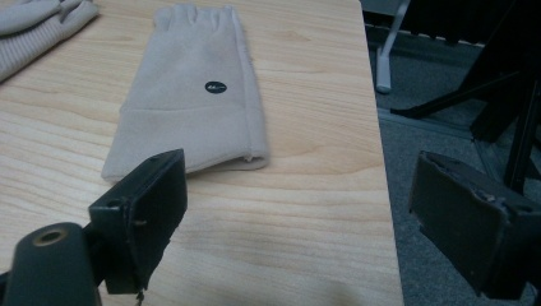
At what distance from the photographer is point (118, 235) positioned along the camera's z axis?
0.202ft

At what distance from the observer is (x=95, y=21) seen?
0.919 ft

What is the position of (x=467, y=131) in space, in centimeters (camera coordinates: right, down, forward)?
(87.6, -9.2, 122.1)

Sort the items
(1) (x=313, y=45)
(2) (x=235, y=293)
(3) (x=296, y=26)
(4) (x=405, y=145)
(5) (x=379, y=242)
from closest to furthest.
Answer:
(2) (x=235, y=293) < (5) (x=379, y=242) < (1) (x=313, y=45) < (3) (x=296, y=26) < (4) (x=405, y=145)

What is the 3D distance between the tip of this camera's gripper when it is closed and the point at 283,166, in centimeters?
5.0

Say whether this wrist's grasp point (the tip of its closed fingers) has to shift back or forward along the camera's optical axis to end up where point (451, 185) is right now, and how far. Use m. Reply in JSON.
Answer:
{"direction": "back", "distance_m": 0.039}

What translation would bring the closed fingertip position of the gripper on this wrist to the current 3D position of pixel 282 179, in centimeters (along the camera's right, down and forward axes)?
(-0.2, 0.8, 4.3)

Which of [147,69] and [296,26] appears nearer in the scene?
[147,69]

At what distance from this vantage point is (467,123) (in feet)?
4.148

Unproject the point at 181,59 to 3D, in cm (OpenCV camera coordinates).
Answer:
(-6.8, -7.2, 21.3)

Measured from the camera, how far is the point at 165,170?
0.261 ft

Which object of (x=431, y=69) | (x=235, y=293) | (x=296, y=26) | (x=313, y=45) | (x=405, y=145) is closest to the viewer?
(x=235, y=293)

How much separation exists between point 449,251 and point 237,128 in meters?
0.121

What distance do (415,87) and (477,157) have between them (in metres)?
0.500

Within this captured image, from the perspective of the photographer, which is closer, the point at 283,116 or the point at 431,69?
the point at 283,116

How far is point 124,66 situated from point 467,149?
1.314 metres

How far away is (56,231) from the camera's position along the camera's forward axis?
59 millimetres

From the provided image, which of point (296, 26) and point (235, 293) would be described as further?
point (296, 26)

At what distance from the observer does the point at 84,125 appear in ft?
0.569

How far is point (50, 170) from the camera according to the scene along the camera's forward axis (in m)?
0.147

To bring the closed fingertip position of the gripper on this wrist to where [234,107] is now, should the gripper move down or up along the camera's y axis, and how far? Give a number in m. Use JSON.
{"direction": "up", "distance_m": 0.035}

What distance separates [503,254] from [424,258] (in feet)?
2.873

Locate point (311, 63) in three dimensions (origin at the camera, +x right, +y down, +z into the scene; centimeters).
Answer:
(3.9, -8.3, 25.7)

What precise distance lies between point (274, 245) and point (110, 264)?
77 mm

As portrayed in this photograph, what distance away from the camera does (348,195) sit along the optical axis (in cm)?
15.2

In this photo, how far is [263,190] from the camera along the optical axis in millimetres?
149

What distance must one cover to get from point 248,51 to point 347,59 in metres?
0.097
